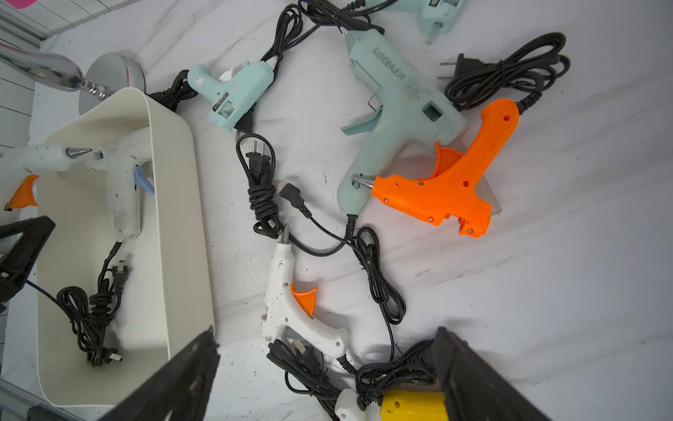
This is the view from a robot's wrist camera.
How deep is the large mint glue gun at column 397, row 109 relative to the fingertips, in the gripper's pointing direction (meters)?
0.187 m

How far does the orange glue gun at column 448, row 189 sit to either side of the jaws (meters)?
right by 0.102 m

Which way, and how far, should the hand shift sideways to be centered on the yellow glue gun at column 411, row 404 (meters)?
right by 0.076 m

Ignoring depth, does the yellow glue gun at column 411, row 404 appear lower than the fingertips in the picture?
yes

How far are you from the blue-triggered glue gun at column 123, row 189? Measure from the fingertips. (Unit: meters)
0.415 m

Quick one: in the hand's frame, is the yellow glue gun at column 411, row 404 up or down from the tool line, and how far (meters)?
down by 0.158 m

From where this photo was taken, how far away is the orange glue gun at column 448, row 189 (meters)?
0.204 m

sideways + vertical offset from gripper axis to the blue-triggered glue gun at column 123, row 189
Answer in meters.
left by 0.313 m / down by 0.046 m

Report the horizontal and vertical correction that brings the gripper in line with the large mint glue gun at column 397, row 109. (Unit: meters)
right by 0.066 m / up by 0.068 m

